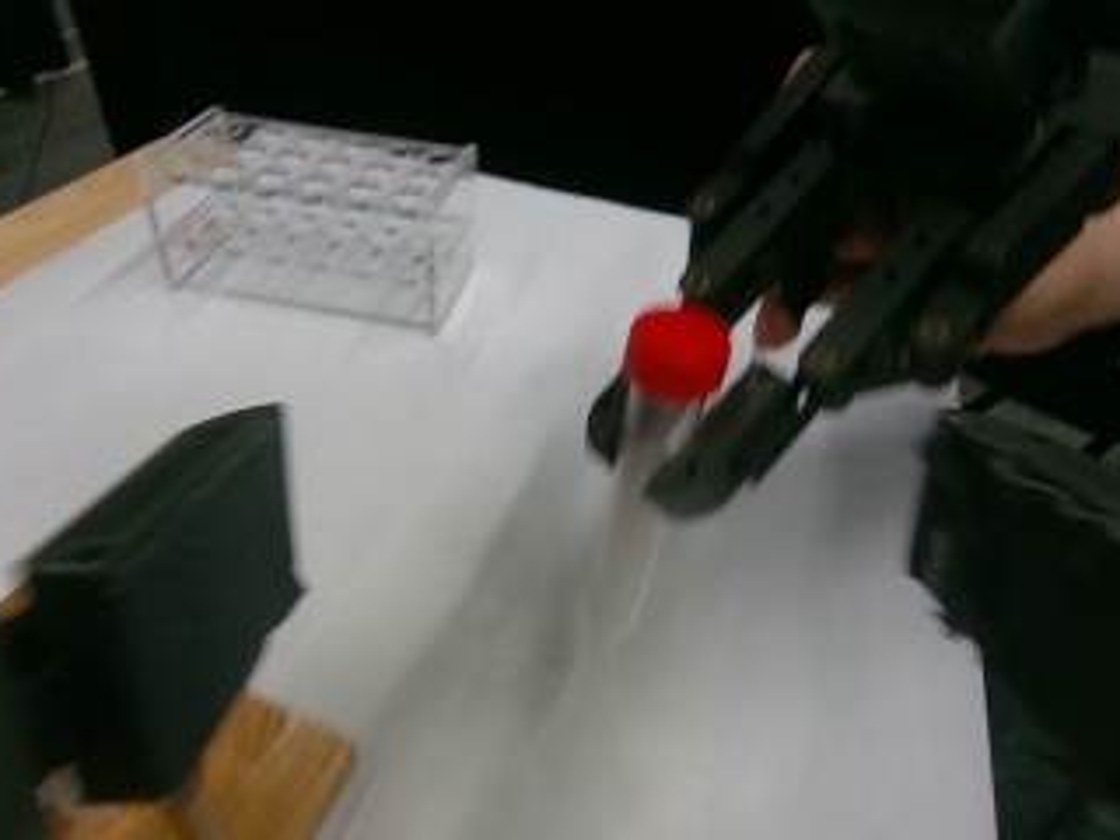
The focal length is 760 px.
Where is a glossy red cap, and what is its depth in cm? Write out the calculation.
Position in the image: (677, 348)
Endpoints: (628, 353), (729, 353)
Apparent span = 729 - 628 = 101 px
Actual span ≈ 2.1 cm
Distance from the camera = focal length * actual span / apparent span = 760 * 2.1 / 101 = 15.8 cm
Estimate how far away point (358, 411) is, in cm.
35.7
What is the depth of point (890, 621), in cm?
28.6
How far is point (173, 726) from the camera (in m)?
0.07
